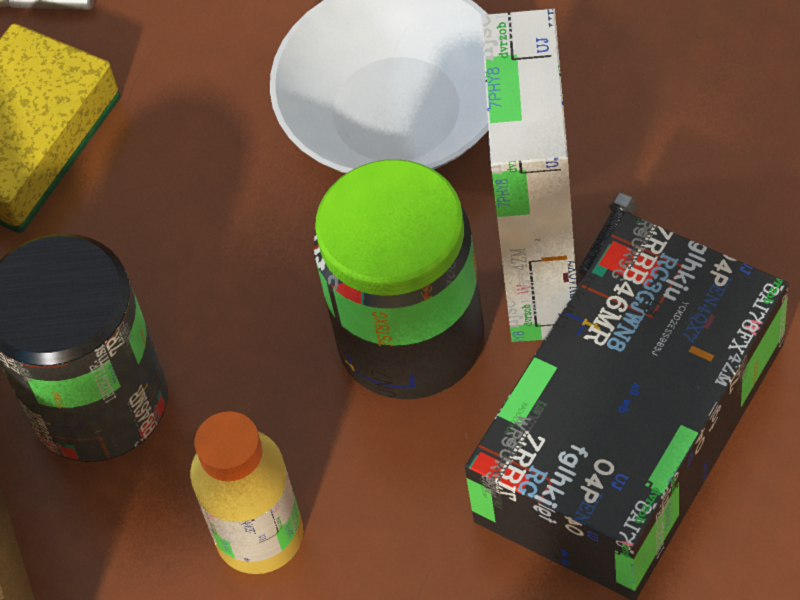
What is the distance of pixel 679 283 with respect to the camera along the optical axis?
3.790ft

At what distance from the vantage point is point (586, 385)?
113.1cm

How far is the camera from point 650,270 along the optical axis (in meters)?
1.16

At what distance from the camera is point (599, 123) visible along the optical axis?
128.6 centimetres

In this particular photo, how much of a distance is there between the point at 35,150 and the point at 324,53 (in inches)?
6.66

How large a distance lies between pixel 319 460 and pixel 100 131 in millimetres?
248

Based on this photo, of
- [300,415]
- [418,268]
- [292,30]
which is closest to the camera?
[418,268]

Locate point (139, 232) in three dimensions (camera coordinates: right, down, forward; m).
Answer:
(-0.142, -0.037, 1.279)

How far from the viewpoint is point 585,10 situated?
132.6 centimetres

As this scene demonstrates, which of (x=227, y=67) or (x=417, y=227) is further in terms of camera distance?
(x=227, y=67)

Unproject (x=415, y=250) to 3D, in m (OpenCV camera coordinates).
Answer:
(0.007, -0.024, 1.116)

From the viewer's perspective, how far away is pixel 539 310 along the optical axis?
1.19m

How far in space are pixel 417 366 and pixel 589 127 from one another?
19.4cm

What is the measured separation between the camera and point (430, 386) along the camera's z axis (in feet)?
3.92

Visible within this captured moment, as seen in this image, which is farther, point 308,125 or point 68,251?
point 308,125

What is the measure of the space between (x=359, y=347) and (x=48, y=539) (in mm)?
186

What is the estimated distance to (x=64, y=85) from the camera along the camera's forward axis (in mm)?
1294

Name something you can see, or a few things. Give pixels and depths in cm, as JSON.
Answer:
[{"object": "jar", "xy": [399, 278], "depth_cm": 111.0}]
